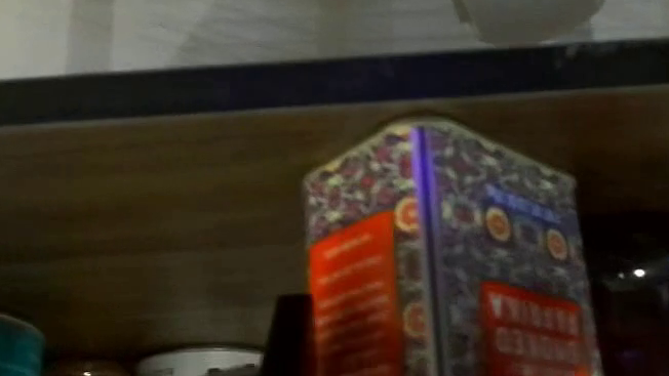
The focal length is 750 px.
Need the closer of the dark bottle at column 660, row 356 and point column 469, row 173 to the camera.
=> point column 469, row 173
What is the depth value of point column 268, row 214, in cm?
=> 20.9 centimetres
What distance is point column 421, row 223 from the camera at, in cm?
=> 15.0 centimetres
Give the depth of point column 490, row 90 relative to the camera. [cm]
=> 16.2 centimetres
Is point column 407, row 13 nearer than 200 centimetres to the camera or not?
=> yes
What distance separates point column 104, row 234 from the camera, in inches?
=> 8.4 inches
